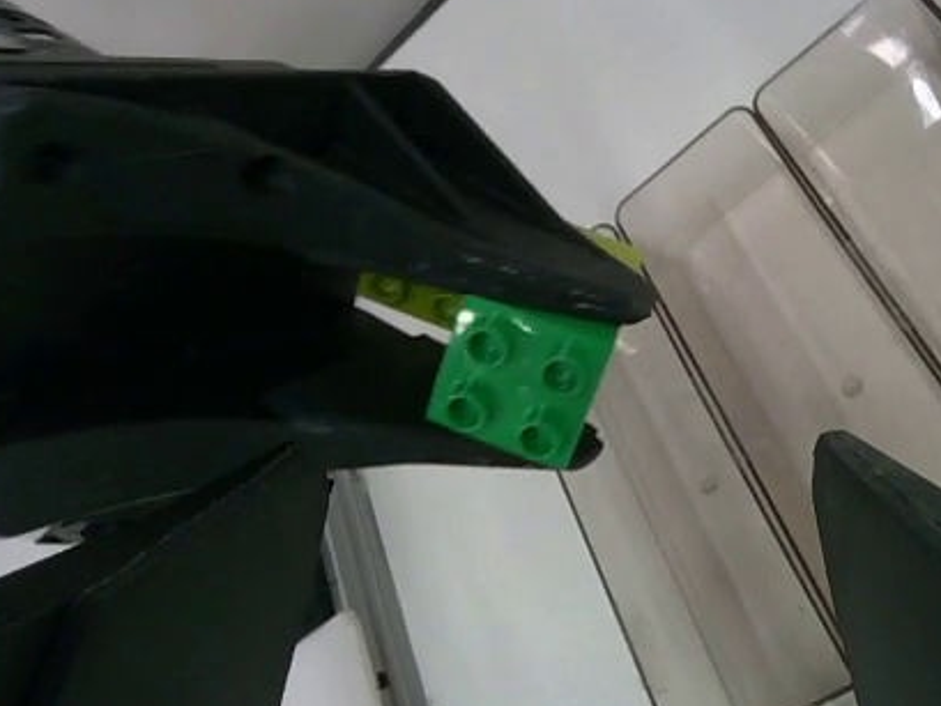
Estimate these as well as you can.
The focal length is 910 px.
Query: Give the horizontal offset in the image from the fingertips to the larger green brick at pixel 521,371. Report lengths in cm.
Result: The left-right offset of the larger green brick at pixel 521,371 with respect to the end effector is 1.1 centimetres left.
Query: Forward gap along the tool axis between gripper tips and the larger green brick at pixel 521,371 in cm?
Result: Only counting the approach direction, the larger green brick at pixel 521,371 is forward of the fingertip plane by 3.1 centimetres.
